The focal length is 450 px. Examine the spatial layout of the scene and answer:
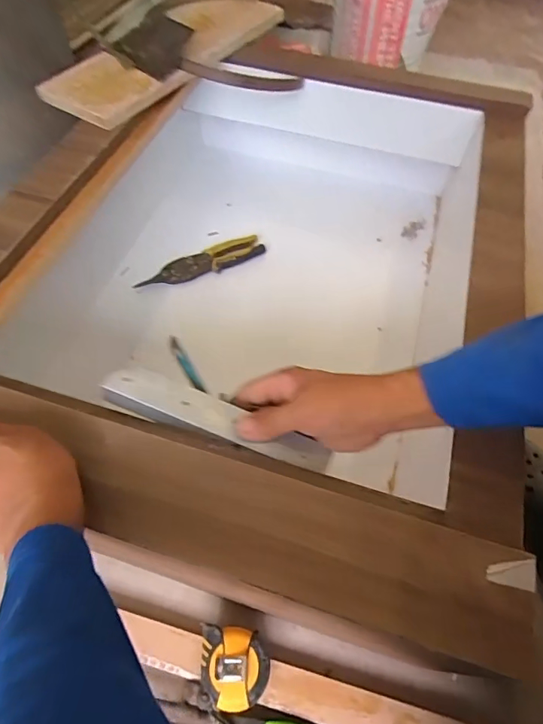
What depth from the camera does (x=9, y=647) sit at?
8.24 inches

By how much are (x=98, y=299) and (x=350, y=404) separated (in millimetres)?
519

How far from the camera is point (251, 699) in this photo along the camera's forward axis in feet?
1.474

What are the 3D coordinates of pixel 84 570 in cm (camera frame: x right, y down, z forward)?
(-11.2, 12.5, 26.7)

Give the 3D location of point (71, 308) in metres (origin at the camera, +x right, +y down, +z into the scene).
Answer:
(-0.314, -0.083, 0.696)

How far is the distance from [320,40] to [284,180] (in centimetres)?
35.8

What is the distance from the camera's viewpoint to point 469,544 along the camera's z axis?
0.345 metres

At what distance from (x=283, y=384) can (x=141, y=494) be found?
0.501 ft

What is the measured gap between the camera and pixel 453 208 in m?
0.816

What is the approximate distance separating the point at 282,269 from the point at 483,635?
0.637m

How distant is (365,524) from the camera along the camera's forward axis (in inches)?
13.73

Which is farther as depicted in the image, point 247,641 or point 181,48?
point 181,48

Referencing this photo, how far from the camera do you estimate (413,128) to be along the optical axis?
756 millimetres

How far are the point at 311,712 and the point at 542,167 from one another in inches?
46.25

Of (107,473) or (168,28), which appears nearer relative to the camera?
(107,473)

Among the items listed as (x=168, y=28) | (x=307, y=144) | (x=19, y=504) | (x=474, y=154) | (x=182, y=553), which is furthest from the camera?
(x=307, y=144)

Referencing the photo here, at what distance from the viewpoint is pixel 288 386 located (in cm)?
40.6

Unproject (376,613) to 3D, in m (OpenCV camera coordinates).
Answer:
(0.075, 0.179, 0.317)

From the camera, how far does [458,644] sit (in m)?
0.307

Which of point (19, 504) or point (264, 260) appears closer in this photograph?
point (19, 504)

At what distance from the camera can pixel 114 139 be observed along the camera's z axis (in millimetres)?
614

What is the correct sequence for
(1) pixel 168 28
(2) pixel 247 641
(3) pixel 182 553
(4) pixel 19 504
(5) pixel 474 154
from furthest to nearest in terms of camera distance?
(5) pixel 474 154
(1) pixel 168 28
(2) pixel 247 641
(3) pixel 182 553
(4) pixel 19 504

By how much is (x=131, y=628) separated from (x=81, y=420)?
0.277 m
